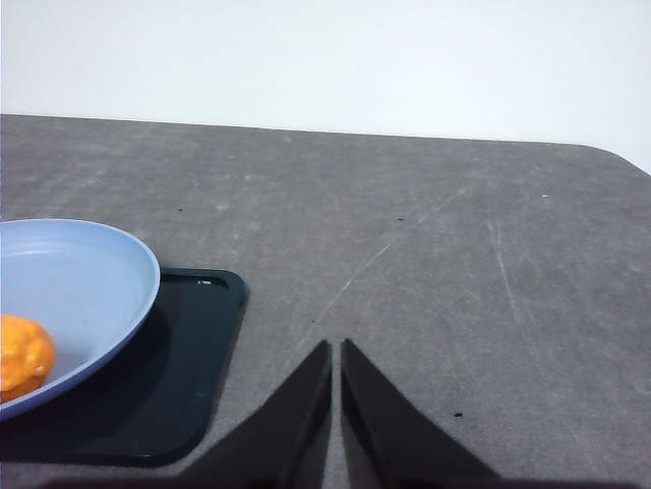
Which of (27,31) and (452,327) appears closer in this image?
(452,327)

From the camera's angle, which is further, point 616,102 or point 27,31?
point 616,102

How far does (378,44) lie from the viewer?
0.66 m

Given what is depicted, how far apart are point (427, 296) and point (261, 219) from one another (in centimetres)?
18.6

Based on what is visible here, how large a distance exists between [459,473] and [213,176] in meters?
0.51

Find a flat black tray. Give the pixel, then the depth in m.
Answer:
(173, 377), 0.272 m

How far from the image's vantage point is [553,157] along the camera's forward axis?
68.4cm

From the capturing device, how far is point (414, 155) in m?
0.65

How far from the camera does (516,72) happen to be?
0.68m

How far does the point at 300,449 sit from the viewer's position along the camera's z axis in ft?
0.24

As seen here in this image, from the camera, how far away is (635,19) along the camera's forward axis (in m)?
0.64

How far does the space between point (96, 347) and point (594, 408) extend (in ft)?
1.00

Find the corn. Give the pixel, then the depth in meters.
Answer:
[22,357], 0.226 meters

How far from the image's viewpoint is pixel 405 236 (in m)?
0.45

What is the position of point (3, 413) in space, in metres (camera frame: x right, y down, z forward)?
(-0.152, 0.078, 0.210)

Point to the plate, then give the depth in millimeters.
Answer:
(71, 295), 323 millimeters

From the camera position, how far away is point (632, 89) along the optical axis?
2.280ft

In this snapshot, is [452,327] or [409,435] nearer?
[409,435]

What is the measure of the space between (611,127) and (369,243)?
1.751 feet

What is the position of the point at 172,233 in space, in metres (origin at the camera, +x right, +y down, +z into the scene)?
(-0.148, -0.009, 0.422)
